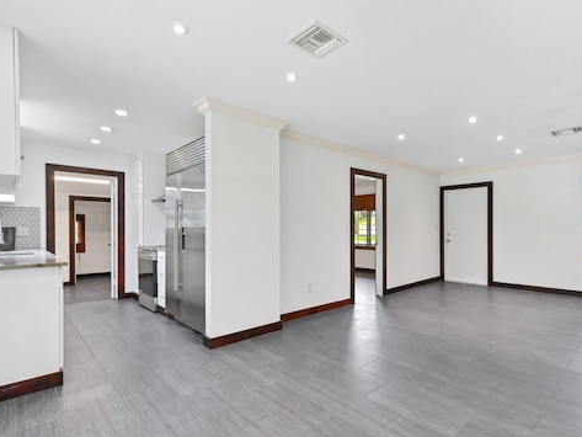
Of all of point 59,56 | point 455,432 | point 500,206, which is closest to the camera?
point 455,432

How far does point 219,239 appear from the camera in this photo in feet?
11.5

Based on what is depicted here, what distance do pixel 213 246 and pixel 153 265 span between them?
6.67 feet

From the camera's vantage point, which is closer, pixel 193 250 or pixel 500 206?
pixel 193 250

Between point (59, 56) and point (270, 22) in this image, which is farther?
point (59, 56)

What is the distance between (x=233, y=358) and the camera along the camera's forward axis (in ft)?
10.2

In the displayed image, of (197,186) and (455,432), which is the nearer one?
(455,432)

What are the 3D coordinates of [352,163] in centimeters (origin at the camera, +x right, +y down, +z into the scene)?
(108, -93, 535)

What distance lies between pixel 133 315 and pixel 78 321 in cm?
65

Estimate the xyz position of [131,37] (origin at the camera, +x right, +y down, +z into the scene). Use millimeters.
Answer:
(-1109, -1269, 2404)

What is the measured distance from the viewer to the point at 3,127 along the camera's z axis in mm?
2437

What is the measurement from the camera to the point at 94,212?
356 inches

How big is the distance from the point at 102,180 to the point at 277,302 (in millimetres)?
6031

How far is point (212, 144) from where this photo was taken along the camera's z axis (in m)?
3.48

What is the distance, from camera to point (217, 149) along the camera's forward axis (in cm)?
350

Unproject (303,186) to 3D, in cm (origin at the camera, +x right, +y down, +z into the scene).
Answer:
(21, -46, 464)

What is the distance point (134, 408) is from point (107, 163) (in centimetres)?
470

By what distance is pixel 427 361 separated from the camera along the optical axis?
2.86 meters

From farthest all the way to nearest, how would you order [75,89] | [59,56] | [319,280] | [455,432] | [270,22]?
[319,280] → [75,89] → [59,56] → [270,22] → [455,432]

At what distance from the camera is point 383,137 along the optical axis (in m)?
4.61

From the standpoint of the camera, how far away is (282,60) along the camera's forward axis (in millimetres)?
2628

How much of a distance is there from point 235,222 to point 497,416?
2.89 m

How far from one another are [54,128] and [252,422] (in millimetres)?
4485
